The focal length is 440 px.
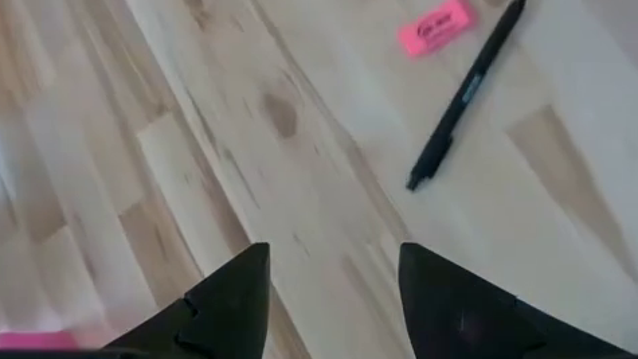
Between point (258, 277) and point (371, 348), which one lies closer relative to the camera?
point (258, 277)

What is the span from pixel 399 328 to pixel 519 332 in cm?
22.5

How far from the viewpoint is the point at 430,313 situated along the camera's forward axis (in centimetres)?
8.7

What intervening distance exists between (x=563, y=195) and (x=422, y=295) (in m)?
0.214

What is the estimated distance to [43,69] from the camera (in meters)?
0.375

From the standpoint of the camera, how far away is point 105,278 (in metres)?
0.332

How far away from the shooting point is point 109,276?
332 millimetres

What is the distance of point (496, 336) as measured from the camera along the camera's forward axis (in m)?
0.066

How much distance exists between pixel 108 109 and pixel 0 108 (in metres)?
0.118

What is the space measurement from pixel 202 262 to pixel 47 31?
0.257 metres

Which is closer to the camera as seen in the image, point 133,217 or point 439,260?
point 439,260

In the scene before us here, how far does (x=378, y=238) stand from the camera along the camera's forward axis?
287 mm

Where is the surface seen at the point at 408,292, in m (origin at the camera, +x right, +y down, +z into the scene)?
(0.020, 0.026, 0.099)

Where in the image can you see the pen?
(466,89)

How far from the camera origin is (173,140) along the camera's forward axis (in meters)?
0.334

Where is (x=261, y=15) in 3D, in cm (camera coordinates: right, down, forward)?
(-4.4, -12.4, 33.0)

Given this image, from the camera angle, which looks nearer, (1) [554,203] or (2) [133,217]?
(1) [554,203]

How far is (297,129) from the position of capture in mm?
311
